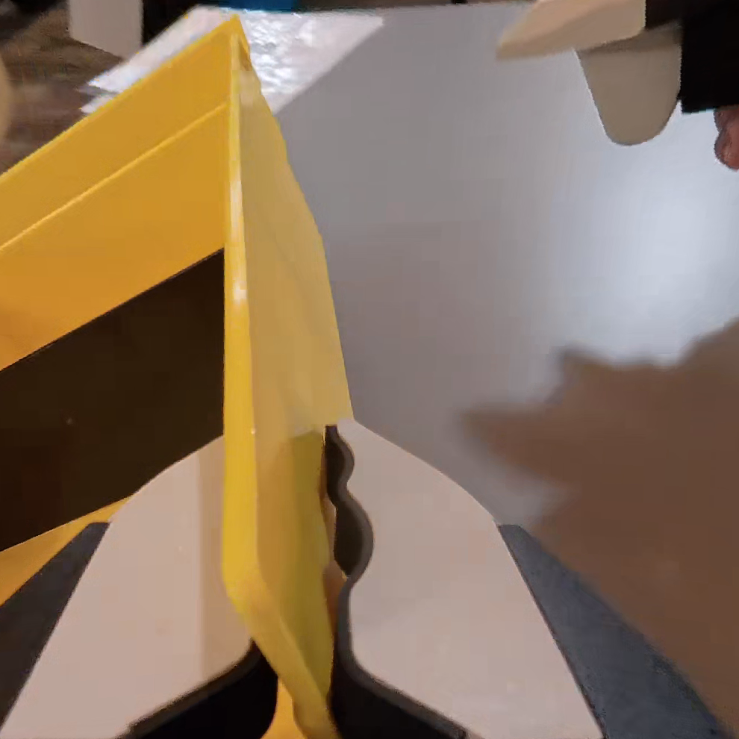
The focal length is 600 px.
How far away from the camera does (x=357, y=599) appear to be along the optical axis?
7.7 cm

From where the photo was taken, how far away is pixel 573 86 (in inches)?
19.75

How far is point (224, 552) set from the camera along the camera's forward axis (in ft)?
0.25

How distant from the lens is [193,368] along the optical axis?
218mm

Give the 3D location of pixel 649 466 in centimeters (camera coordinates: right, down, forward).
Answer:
(12.2, 4.7, 27.6)

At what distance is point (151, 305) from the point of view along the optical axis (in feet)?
0.66

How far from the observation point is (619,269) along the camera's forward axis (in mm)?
364

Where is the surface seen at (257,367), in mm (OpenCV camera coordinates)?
(-21, 1, 107)

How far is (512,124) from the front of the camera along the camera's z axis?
488 mm

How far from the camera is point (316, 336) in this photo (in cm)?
18.3

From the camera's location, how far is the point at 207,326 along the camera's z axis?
0.21m
